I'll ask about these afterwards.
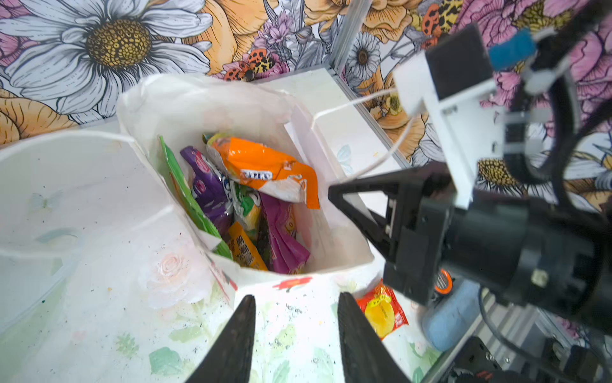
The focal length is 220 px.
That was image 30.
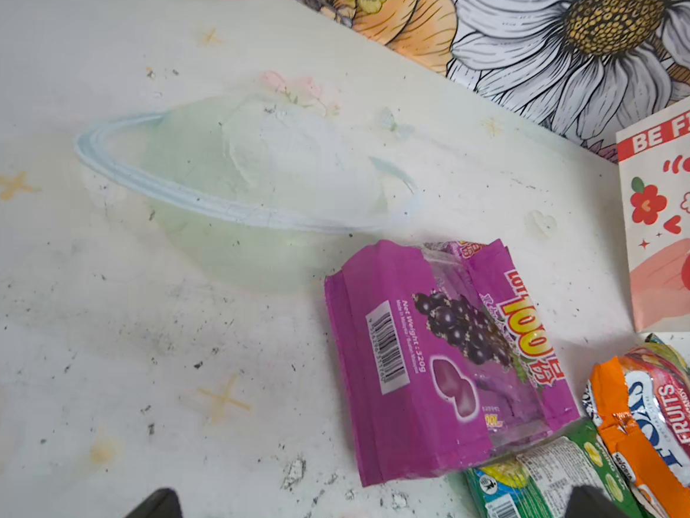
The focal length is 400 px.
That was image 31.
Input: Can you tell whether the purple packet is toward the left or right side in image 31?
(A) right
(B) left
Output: A
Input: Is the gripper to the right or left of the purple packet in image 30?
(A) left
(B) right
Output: B
